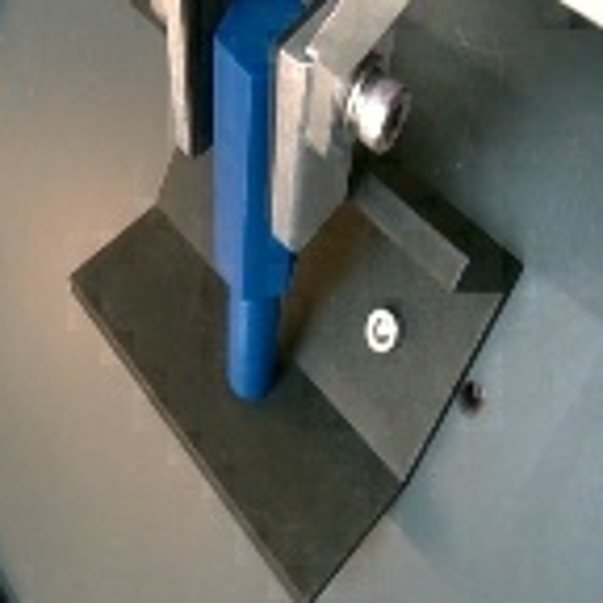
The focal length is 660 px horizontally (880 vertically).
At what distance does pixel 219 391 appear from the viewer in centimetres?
20.7

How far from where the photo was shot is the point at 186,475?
0.814 ft

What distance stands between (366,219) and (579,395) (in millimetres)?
68

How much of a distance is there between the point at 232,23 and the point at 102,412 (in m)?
0.17

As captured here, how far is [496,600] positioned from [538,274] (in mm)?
69

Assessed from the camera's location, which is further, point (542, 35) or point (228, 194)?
point (542, 35)

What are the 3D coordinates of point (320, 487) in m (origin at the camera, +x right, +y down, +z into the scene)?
(0.005, 0.041, 0.194)

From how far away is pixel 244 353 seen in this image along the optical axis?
19.5 cm

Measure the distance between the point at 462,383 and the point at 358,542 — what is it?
45mm

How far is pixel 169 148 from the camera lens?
0.25 meters

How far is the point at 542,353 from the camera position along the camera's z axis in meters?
0.18

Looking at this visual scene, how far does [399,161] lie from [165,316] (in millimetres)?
86

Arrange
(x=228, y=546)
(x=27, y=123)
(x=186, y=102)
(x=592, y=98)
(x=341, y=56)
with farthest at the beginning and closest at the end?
(x=27, y=123) > (x=228, y=546) > (x=592, y=98) > (x=186, y=102) > (x=341, y=56)

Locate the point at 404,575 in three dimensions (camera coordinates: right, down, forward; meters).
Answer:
(0.031, 0.062, 0.203)

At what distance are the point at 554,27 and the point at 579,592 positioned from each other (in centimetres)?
11.1

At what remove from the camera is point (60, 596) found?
288 millimetres

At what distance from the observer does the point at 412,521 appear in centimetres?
20.2

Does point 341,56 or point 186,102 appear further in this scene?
point 186,102

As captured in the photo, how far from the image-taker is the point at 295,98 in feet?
0.39

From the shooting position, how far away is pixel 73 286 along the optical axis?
227 millimetres

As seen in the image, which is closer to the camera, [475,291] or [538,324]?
[475,291]

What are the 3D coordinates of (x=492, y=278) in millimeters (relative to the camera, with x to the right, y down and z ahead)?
(46, -4, 165)

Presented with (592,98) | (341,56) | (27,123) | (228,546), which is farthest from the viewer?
(27,123)
